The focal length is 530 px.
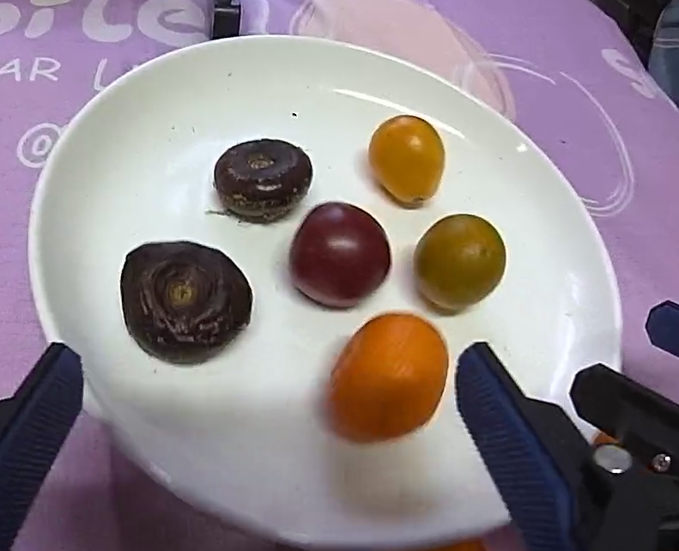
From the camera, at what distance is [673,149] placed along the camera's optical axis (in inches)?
14.80

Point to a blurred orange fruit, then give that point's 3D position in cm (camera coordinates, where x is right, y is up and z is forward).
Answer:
[388, 377], at (1.5, -3.0, 15.5)

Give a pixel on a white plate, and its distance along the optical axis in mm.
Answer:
(190, 420), 168 mm

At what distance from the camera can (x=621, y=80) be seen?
1.342 ft

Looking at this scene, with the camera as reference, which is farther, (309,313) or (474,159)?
(474,159)

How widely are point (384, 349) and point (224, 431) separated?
61mm

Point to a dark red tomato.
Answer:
(341,255)

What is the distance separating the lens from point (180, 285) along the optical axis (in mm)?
172

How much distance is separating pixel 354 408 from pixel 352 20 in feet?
0.92

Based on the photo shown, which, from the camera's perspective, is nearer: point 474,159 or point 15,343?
point 15,343

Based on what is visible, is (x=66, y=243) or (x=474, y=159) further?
(x=474, y=159)

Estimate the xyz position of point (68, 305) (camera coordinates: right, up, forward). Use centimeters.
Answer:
(-8.9, -1.2, 15.8)

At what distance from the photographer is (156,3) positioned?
30.3 cm

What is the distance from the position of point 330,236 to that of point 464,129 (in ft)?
0.45

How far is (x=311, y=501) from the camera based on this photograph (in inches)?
6.29

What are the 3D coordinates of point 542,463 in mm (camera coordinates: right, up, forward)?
(35, -33, 82)

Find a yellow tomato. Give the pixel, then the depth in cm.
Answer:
(407,158), 23.7 cm

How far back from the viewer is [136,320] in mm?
167

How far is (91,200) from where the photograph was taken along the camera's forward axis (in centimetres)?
19.3

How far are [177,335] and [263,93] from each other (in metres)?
0.15

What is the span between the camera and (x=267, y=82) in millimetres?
266

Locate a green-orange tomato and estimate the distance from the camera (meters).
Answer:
(461, 261), 0.200 meters
